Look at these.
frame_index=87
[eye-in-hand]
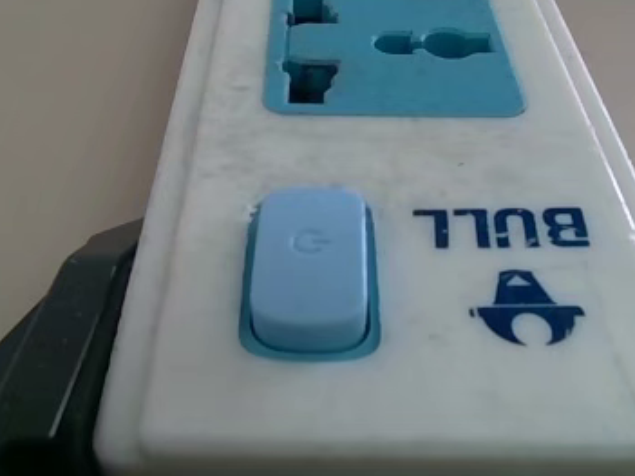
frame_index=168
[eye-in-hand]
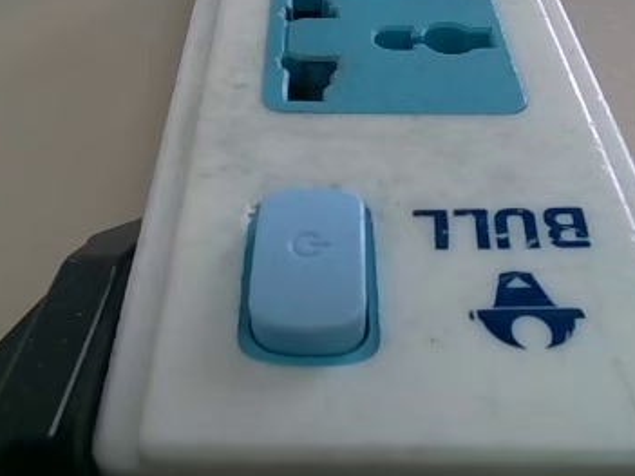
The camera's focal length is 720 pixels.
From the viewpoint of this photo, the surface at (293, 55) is 94 millimetres away.
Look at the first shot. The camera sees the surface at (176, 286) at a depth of 68 millimetres.
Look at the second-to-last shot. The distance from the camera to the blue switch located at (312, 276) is 65 millimetres.
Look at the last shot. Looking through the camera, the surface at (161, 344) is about 65 millimetres away.
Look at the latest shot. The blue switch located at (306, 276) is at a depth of 65 millimetres.
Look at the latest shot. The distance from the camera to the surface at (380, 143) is 81 millimetres.
